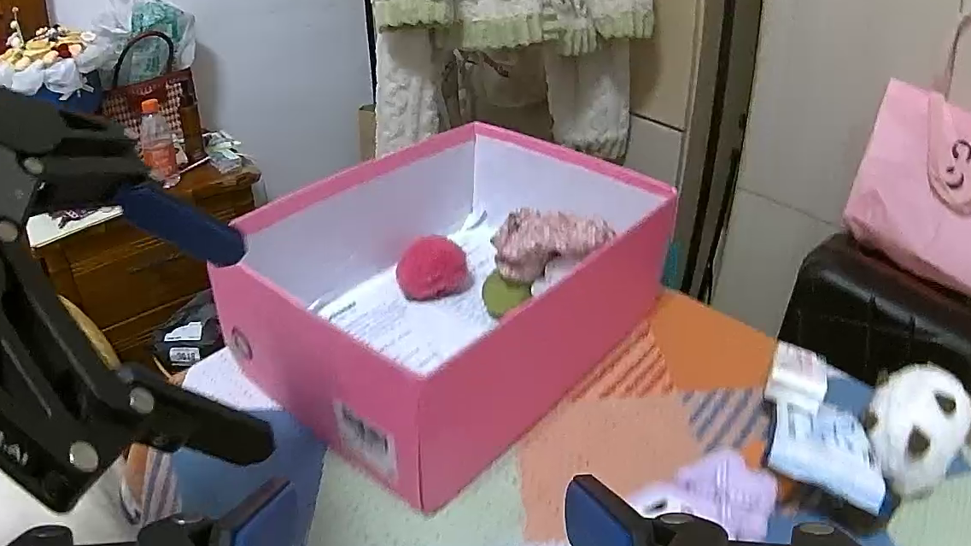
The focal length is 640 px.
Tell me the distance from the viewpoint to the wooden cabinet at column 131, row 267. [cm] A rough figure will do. Around 110cm
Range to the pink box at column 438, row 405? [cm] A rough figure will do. Around 31cm
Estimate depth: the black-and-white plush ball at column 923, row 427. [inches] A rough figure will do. Around 12in
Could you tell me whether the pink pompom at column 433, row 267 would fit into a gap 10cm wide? Yep
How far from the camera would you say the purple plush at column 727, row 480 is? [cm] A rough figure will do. Around 31cm
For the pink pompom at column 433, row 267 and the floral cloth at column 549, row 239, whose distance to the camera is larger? The pink pompom
